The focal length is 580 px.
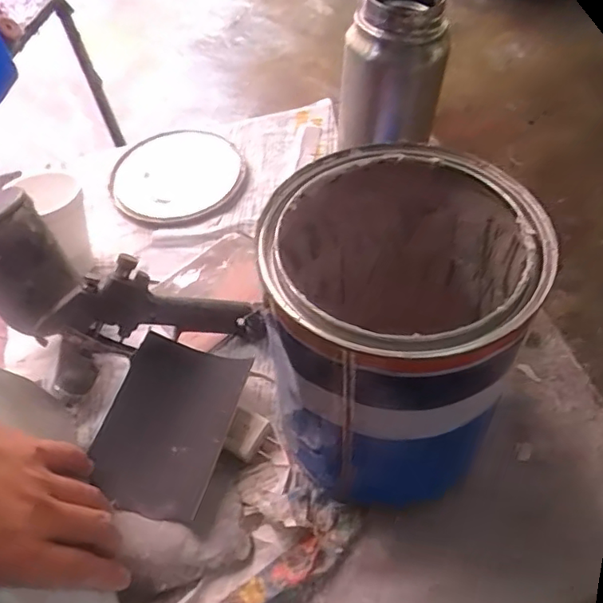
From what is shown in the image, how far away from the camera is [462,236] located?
41.5 centimetres

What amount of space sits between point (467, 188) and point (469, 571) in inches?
10.56

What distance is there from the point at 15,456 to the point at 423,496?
0.278 m

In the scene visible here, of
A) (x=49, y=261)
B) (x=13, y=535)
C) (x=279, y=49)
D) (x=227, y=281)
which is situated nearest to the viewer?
(x=13, y=535)

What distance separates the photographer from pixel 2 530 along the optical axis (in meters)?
0.326

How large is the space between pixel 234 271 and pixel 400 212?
0.216m

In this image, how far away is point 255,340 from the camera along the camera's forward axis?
1.764 ft

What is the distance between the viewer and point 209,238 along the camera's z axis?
2.014 feet

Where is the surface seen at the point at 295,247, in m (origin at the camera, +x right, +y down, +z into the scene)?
(-0.004, -0.038, 0.410)

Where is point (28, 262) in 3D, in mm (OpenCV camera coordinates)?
(-219, -31, 469)

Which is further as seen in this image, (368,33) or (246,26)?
(246,26)

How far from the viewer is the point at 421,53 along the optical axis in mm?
417

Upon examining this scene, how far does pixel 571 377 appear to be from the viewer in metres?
0.496

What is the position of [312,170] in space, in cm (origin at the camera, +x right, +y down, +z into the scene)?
(0.7, -8.3, 37.0)

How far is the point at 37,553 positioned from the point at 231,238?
35.6 cm

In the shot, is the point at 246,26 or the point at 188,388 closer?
the point at 188,388

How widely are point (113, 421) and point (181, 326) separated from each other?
0.095m

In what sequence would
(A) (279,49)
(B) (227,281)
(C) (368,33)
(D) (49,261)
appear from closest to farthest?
(C) (368,33) < (D) (49,261) < (B) (227,281) < (A) (279,49)

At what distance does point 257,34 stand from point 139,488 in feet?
6.933

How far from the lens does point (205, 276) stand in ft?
1.926

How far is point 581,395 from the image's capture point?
1.595 ft

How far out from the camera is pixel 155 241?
606 millimetres

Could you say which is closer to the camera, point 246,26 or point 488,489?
point 488,489
